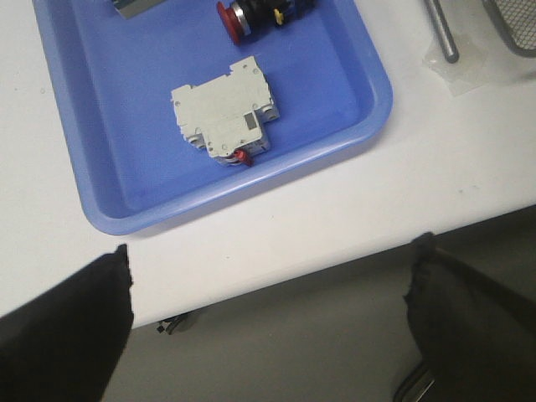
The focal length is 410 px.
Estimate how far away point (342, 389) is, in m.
1.023
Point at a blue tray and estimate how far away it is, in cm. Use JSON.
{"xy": [115, 67], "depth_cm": 38.6}
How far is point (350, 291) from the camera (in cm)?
105.8
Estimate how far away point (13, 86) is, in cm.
41.0
